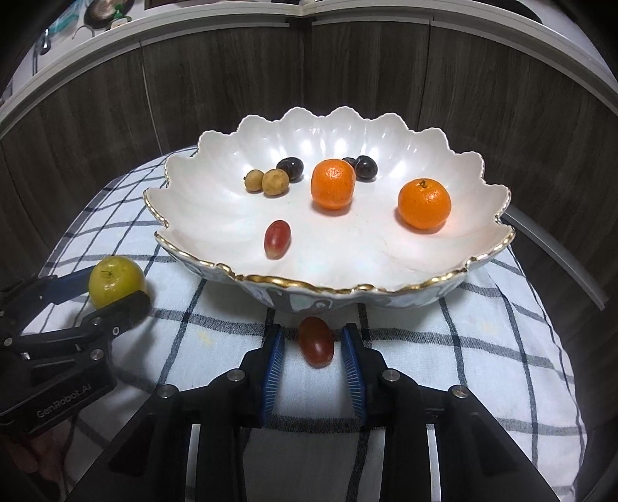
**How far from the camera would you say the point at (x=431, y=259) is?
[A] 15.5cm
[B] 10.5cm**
A

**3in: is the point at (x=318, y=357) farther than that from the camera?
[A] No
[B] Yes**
B

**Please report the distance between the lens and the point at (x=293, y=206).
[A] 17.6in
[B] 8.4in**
B

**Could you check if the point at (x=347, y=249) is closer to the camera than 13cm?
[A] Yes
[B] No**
B

